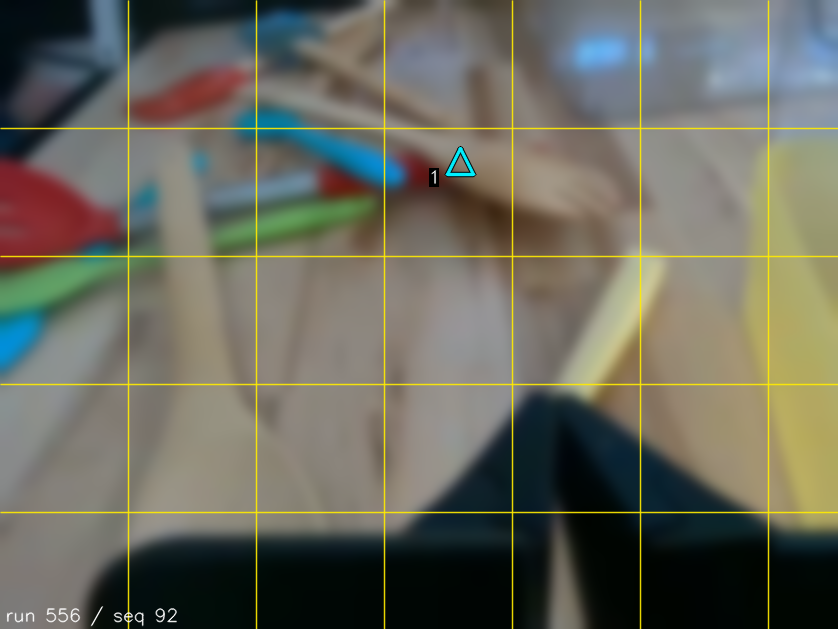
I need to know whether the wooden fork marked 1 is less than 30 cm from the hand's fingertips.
Yep.
